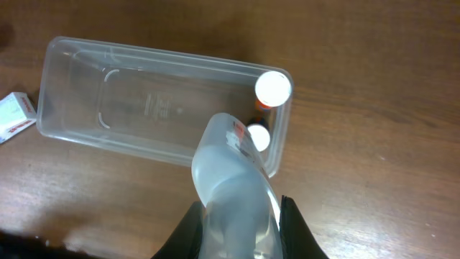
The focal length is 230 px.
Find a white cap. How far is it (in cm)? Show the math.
Location: (274, 88)
Endpoints: (260, 76), (285, 101)
Apparent span = √((285 - 260)² + (101 - 76)²) = 35 px
Physical span ≈ 3.5 cm
Distance from the camera = focal length × physical span / apparent span = 230 × 3.5 / 35 = 23.0 cm
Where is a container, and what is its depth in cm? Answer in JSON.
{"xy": [131, 99], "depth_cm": 39.6}
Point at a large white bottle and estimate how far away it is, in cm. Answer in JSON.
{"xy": [231, 180], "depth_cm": 9.7}
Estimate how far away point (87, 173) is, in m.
0.404
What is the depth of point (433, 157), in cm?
34.5
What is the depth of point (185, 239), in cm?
6.4
